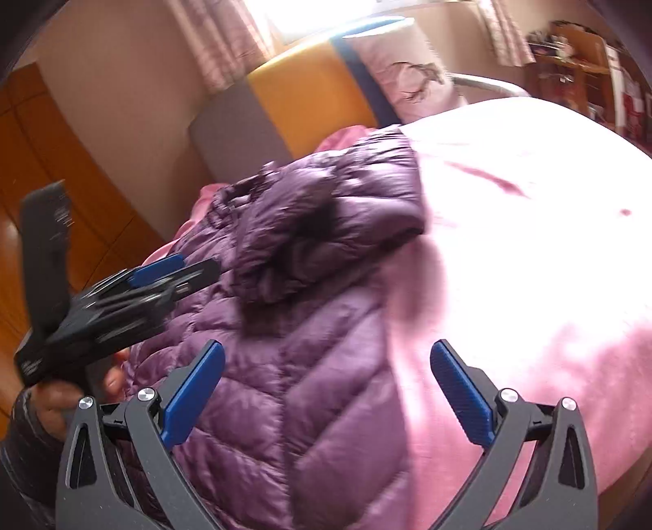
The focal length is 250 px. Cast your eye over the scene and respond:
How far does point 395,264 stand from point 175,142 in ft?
4.784

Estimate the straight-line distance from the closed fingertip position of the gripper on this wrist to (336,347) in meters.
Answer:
0.045

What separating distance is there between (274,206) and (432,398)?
20.0 cm

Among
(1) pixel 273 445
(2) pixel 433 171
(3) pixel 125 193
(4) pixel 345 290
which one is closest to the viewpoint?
(1) pixel 273 445

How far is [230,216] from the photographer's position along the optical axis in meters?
0.423

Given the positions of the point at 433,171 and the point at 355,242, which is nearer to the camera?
the point at 355,242

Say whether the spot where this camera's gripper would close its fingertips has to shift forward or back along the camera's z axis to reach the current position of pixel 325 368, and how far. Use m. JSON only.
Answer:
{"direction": "forward", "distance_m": 0.033}

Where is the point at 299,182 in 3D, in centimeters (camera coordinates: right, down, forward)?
(-2.2, -8.0, 21.4)

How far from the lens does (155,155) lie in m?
1.104

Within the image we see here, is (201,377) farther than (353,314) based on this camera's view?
No

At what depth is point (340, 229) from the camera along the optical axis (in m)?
0.204

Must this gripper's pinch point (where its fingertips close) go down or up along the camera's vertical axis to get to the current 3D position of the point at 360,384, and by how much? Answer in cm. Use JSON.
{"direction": "down", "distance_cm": 3.3}

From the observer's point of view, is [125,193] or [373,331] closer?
[373,331]

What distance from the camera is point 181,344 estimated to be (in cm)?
24.2

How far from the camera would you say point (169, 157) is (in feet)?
3.741

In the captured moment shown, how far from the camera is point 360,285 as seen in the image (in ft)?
0.654

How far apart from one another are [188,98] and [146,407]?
147.6 cm

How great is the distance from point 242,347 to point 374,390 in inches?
4.79

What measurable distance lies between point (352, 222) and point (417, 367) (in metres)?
0.121

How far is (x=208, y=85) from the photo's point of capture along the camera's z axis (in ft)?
2.900

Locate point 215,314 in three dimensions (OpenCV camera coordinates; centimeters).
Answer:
(-11.8, 4.7, 25.2)

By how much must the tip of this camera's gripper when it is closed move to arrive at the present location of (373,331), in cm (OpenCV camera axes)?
(3.2, 0.4, 3.7)

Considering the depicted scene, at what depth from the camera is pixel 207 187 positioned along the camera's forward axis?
935 mm

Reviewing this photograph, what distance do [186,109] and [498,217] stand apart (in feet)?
4.805

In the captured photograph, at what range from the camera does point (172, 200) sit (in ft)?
4.276

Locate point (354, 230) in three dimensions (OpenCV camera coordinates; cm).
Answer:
(2.4, -3.3, 19.7)

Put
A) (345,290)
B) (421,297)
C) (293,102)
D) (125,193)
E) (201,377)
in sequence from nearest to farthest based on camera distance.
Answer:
(201,377) → (421,297) → (345,290) → (293,102) → (125,193)
